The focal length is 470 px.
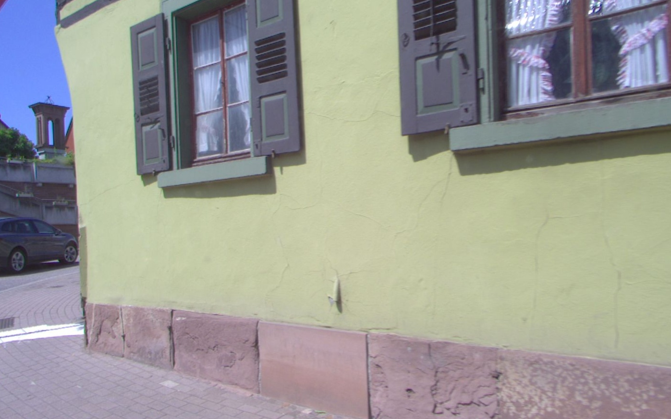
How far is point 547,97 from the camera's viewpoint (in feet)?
9.02

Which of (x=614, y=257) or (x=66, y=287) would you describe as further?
(x=66, y=287)

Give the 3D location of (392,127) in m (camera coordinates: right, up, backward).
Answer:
(0.38, 0.51, -3.10)

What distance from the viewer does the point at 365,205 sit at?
3.24 meters

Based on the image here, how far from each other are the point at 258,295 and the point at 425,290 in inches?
58.2

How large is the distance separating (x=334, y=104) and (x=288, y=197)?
0.77m

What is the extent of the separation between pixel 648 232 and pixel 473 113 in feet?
3.55

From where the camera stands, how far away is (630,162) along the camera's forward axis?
232cm

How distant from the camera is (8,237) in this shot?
13.7m

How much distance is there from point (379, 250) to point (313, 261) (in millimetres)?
572

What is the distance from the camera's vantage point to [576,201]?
8.13ft

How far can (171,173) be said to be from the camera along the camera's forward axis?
171 inches

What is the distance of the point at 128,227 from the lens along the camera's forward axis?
4.83 metres

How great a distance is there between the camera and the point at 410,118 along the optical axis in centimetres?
294

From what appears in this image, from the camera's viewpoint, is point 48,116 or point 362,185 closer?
point 362,185

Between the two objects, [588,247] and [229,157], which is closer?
[588,247]

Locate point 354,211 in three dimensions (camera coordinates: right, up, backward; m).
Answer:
(0.13, -0.02, -3.29)

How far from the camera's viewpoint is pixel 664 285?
87.0 inches

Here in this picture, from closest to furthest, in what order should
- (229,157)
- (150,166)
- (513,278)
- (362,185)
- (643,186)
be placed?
(643,186) < (513,278) < (362,185) < (229,157) < (150,166)

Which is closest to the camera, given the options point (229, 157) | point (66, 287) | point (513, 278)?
point (513, 278)

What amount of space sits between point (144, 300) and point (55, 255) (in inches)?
528

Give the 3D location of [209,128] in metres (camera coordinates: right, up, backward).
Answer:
(-1.16, 0.71, -4.44)

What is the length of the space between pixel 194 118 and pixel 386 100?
7.08 ft
